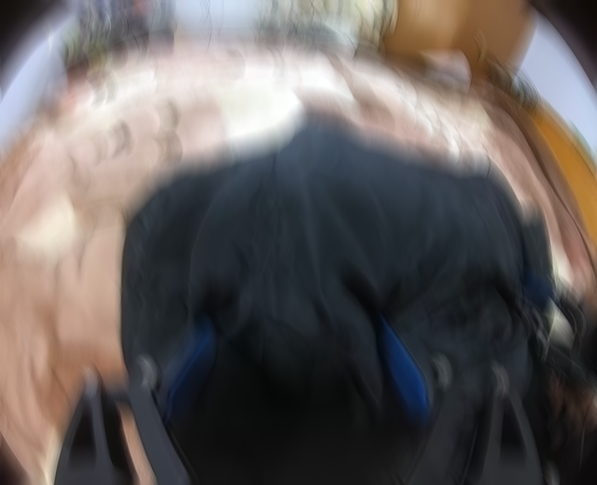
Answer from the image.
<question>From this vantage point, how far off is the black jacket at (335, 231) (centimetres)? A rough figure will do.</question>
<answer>Measured from the camera, the black jacket at (335, 231) is 10 cm away.</answer>
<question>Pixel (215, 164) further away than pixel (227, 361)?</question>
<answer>yes</answer>
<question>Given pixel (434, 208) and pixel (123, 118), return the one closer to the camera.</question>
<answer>Of pixel (434, 208) and pixel (123, 118), the shallower in depth is pixel (434, 208).</answer>
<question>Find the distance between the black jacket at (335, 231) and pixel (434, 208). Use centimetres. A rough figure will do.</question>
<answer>The vector from the black jacket at (335, 231) to pixel (434, 208) has a length of 6 cm.</answer>
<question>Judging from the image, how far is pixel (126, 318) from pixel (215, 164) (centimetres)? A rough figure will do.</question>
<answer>Between pixel (126, 318) and pixel (215, 164), the distance is 11 cm.</answer>
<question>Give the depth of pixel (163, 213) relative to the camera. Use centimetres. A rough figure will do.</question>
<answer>Pixel (163, 213) sits 12 cm from the camera.</answer>
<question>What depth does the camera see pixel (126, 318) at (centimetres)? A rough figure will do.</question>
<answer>From where the picture was taken, pixel (126, 318) is about 10 cm away.</answer>
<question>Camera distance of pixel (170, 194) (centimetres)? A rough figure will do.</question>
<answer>In camera coordinates, pixel (170, 194) has a depth of 12 cm.</answer>
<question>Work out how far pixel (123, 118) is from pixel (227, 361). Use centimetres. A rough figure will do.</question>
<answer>A string stretched from pixel (123, 118) to pixel (227, 361) would measure 39 cm.</answer>
